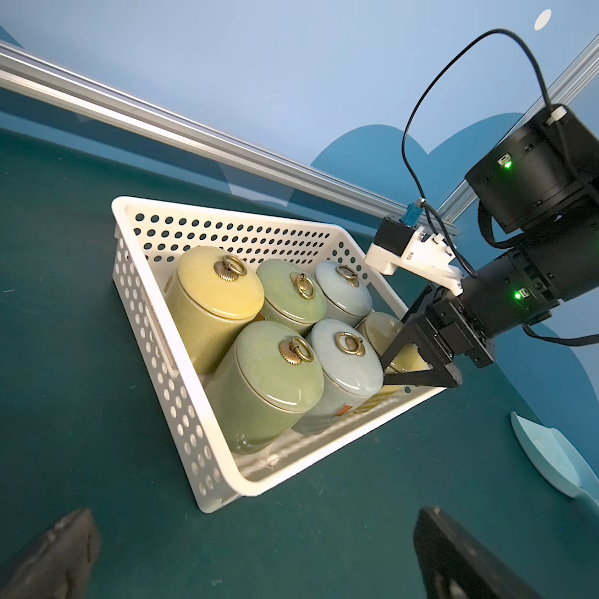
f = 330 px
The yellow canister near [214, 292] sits 0.182 metres from the gripper's fingertips.
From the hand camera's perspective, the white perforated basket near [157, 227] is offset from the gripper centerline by 0.019 metres up.
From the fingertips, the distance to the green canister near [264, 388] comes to 0.138 metres.
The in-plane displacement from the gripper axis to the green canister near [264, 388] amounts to 0.005 metres right and 0.055 metres down.
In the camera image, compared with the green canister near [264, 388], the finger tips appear lower.
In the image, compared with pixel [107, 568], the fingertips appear higher.
